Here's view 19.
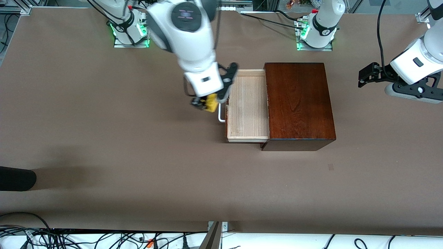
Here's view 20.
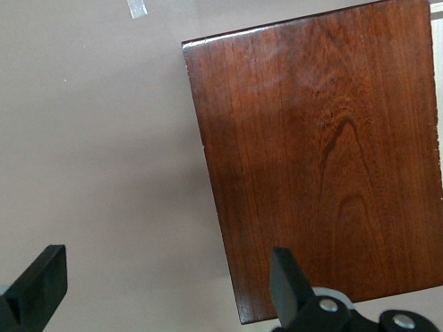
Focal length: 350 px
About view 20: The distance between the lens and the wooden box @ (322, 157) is 37.7 cm.
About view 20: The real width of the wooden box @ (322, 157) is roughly 25.2 cm.
